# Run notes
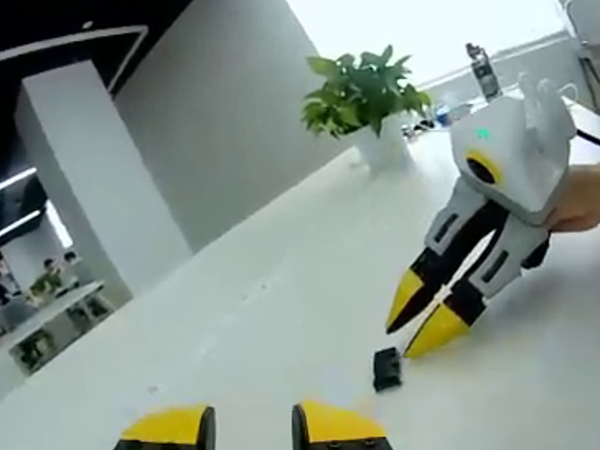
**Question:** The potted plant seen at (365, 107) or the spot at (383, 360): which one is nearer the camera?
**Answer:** spot at (383, 360)

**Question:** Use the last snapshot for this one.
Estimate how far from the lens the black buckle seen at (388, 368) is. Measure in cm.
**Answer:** 24

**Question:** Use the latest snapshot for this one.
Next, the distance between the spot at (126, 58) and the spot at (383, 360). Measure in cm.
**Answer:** 400

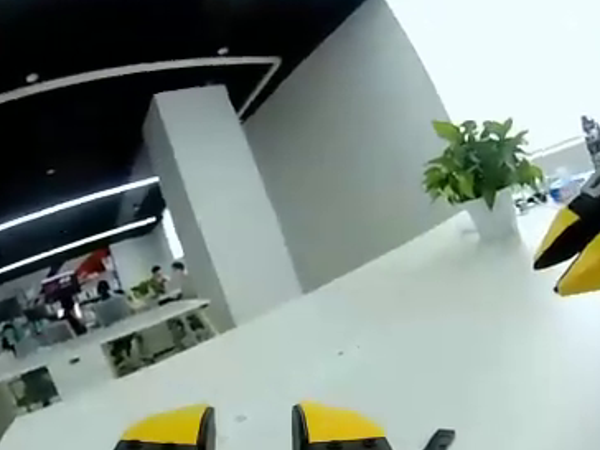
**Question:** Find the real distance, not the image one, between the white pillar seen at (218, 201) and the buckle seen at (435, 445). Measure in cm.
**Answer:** 329

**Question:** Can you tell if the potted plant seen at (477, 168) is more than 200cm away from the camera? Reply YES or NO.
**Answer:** NO

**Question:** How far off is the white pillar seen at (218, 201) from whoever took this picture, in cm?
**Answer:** 337

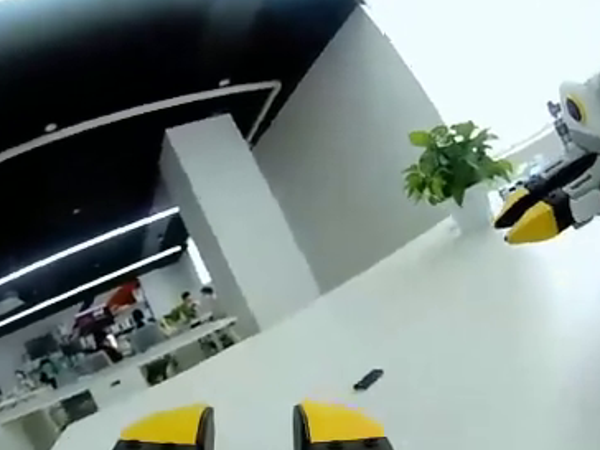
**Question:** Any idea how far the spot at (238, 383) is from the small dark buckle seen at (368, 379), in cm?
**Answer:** 36

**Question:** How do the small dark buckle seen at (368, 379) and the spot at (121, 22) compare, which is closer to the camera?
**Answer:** small dark buckle seen at (368, 379)

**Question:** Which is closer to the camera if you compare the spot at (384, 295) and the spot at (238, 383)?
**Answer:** spot at (238, 383)

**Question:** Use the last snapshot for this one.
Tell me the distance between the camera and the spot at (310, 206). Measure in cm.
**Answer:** 420

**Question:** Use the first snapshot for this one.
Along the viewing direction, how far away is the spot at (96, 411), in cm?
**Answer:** 36

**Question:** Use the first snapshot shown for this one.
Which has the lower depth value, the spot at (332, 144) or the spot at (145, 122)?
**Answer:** spot at (332, 144)

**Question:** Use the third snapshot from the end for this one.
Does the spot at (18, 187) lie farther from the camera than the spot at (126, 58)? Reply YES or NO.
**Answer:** YES

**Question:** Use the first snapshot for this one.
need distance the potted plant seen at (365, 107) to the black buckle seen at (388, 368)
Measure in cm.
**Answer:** 80

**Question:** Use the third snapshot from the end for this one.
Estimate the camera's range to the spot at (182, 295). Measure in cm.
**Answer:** 73

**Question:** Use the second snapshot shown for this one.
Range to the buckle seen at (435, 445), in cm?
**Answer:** 25

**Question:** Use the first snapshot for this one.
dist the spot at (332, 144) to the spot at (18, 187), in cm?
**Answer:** 445

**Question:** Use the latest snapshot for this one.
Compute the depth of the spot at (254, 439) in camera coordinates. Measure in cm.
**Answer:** 36

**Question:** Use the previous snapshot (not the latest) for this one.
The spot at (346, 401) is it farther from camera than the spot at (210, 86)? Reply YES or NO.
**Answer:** NO

